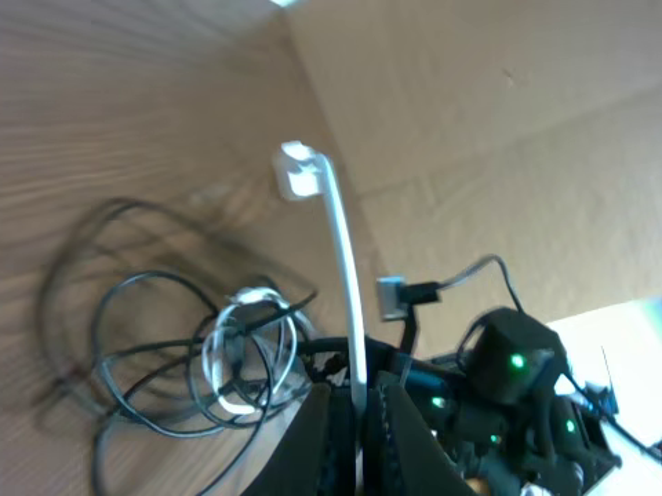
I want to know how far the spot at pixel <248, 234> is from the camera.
About 538 millimeters from the camera.
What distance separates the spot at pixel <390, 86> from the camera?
Somewhere near 888 millimeters.
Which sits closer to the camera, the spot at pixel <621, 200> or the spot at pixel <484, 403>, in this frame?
The spot at pixel <484, 403> is nearer.
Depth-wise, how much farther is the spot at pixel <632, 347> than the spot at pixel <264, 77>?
Depth difference is 374 millimeters.
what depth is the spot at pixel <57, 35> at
It's 372 millimeters away.
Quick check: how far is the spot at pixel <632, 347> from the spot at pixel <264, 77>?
Close to 1101 millimeters.
